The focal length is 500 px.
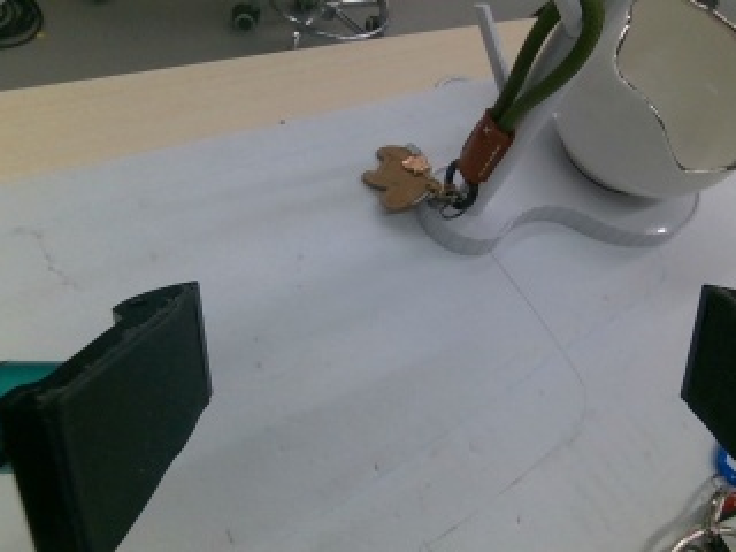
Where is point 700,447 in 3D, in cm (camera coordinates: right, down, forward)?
(18.7, 9.6, 26.9)

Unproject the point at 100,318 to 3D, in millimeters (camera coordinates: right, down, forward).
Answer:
(-119, 19, 228)

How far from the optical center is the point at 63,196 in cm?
25.2

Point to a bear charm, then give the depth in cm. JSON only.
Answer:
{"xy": [396, 180], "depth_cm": 29.8}

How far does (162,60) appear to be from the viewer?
1.176 meters

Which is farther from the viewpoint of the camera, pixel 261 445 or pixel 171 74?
pixel 171 74

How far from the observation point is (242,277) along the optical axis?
0.254 m

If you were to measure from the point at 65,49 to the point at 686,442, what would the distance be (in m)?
1.338

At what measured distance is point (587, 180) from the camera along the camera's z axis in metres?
0.336

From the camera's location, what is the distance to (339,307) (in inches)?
10.17

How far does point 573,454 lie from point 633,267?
14.4cm

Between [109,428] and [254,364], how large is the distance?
0.173 meters

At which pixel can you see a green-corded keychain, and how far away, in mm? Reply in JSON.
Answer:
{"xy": [484, 146], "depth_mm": 237}

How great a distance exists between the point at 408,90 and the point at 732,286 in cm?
27.9

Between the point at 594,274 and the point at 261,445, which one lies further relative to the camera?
the point at 594,274

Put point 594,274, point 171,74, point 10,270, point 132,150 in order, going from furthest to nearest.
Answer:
point 171,74, point 594,274, point 132,150, point 10,270

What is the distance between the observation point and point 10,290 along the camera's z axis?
22.4 cm

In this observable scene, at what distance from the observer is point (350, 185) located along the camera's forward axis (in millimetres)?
300

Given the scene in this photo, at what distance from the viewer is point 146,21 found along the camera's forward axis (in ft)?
4.025
